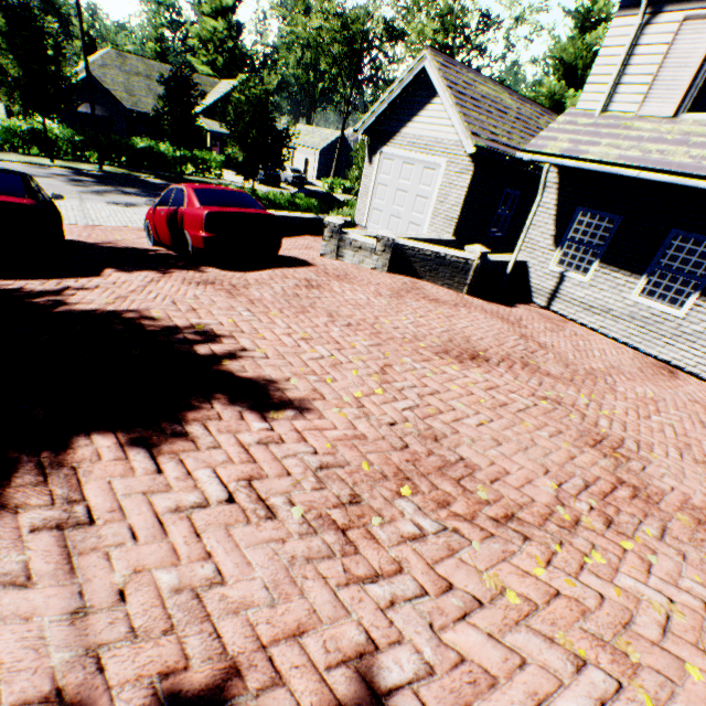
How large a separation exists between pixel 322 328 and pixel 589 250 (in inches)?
305

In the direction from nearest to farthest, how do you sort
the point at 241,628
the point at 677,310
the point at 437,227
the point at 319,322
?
1. the point at 241,628
2. the point at 319,322
3. the point at 677,310
4. the point at 437,227

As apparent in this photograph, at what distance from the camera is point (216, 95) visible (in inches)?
1374

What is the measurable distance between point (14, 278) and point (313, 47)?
115 ft

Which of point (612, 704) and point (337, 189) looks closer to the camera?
point (612, 704)

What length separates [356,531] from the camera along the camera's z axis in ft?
8.77

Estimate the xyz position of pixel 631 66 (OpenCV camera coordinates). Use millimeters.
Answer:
(5949, -6114, 7539)

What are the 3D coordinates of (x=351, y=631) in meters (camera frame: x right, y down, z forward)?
(-0.01, 1.66, 2.11)

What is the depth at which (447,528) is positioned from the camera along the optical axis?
2842 mm

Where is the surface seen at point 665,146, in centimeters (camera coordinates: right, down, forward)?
(601, -398, 679)

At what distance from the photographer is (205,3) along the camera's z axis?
5841 centimetres

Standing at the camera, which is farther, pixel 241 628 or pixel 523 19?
pixel 523 19

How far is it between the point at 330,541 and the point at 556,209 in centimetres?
990

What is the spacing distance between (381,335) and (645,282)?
6994 millimetres

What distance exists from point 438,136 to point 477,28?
33981 millimetres

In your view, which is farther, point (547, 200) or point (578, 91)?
point (578, 91)

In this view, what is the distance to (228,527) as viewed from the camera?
2.51 metres

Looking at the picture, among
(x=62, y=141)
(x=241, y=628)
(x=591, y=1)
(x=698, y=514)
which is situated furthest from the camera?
(x=62, y=141)

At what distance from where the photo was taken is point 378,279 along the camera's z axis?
8.20 metres

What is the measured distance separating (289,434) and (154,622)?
1684mm

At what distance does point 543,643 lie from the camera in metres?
2.28

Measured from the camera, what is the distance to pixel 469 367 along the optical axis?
211 inches

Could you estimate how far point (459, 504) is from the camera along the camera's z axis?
3.08 meters
